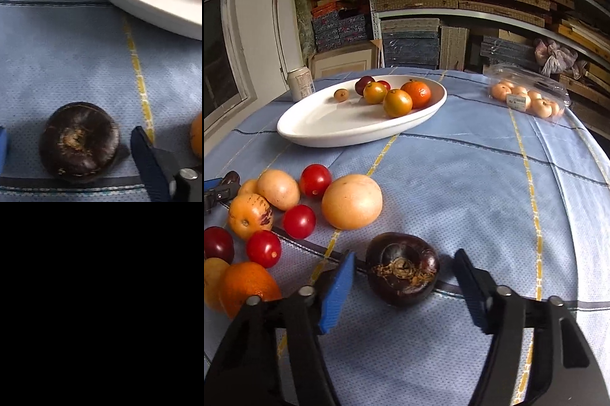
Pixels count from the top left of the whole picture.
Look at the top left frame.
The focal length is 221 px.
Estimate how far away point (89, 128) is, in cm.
10.9
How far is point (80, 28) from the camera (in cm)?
18.9
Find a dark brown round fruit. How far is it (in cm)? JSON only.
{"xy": [79, 144], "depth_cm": 10.4}
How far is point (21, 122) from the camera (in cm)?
13.2
